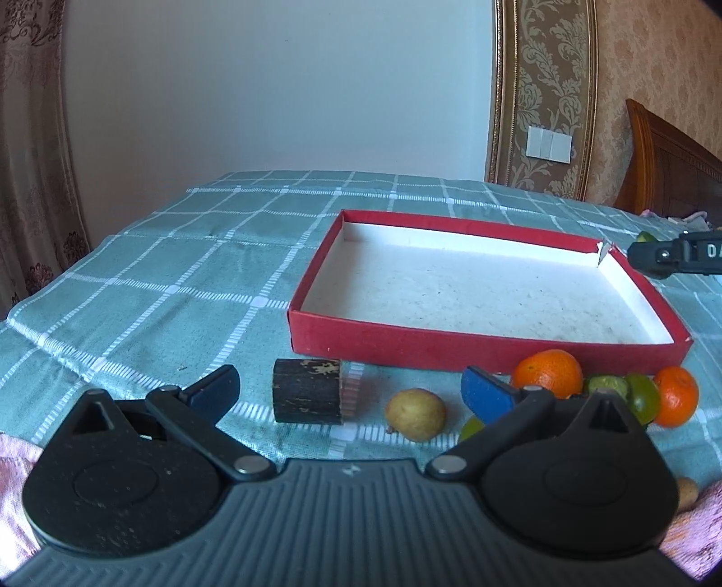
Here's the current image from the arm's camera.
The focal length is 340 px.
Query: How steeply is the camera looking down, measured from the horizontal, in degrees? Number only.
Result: 33
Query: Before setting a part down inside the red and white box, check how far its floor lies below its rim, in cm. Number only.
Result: 3
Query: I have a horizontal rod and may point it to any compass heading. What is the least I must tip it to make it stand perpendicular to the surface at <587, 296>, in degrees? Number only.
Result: 88
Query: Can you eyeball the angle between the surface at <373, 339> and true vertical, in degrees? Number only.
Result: 7
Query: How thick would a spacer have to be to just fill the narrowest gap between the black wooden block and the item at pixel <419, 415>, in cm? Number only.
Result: 2
